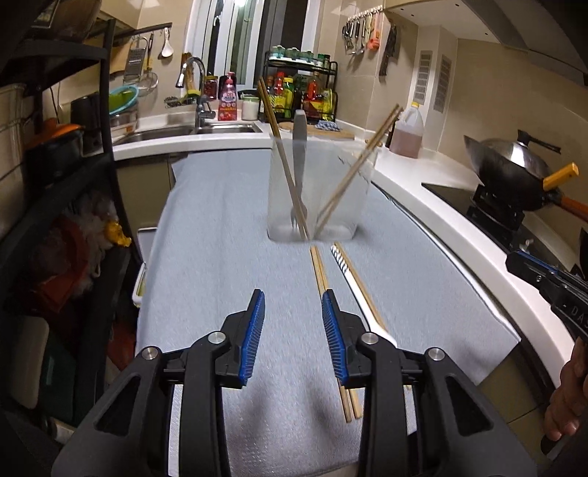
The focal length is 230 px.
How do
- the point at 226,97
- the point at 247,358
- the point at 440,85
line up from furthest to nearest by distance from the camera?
the point at 226,97, the point at 440,85, the point at 247,358

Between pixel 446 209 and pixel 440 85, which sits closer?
pixel 446 209

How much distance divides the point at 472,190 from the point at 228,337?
85.5 centimetres

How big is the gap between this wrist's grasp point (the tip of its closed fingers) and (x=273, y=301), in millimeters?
124

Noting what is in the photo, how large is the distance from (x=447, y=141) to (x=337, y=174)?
941mm

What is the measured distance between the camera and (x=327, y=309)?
108 millimetres

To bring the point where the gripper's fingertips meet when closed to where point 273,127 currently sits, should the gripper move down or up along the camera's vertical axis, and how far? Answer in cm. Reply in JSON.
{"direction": "up", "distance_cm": 16.9}

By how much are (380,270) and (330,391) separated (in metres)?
0.193

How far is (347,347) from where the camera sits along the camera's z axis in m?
0.076

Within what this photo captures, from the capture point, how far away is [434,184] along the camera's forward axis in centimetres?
56.2

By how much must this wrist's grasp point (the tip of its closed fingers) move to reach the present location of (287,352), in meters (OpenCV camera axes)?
(-0.006, 0.075, 0.067)

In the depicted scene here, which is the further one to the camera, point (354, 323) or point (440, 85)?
point (440, 85)

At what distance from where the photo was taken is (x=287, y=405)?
153 mm

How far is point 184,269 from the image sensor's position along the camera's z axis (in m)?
0.265

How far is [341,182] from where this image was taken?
30.6 cm

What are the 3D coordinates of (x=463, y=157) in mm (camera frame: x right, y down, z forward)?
(765, -365, 760)

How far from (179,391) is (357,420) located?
0.514 feet

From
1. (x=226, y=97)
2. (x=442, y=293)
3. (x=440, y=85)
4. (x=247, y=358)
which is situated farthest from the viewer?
(x=226, y=97)

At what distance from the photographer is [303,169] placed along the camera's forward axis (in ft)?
0.919

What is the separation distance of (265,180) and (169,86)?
0.999 metres

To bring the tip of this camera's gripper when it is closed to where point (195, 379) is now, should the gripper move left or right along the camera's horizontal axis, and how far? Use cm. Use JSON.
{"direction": "left", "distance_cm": 3.1}

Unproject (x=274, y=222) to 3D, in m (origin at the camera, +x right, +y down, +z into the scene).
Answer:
(-0.029, -0.024, 0.325)

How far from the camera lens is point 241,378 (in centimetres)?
6.3

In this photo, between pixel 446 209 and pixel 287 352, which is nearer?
pixel 287 352

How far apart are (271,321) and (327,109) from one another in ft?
3.920

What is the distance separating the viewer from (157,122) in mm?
982

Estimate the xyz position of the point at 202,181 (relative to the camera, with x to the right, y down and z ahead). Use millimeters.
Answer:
(-217, -135, 491)
